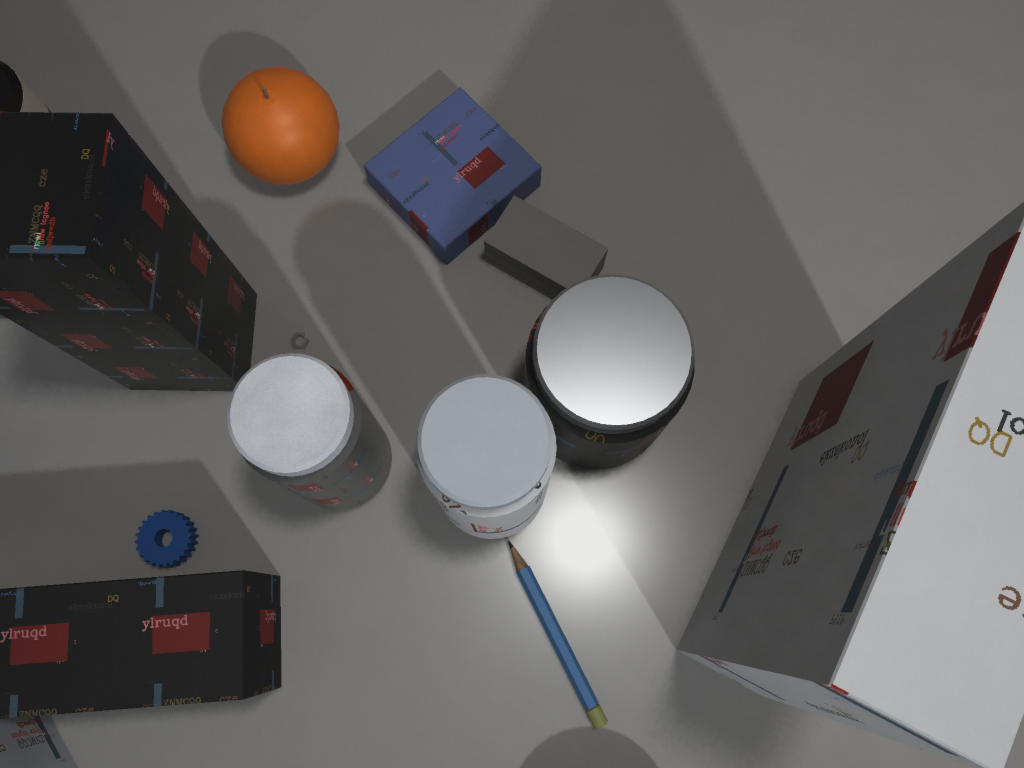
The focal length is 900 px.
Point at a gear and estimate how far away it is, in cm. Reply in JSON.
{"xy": [155, 536], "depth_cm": 53.3}
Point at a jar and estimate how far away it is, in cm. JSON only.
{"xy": [487, 454], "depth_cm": 40.2}
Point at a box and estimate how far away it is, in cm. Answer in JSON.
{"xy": [115, 259], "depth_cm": 37.5}
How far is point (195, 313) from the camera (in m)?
0.470
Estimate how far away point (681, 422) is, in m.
0.562
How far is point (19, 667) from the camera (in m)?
0.452
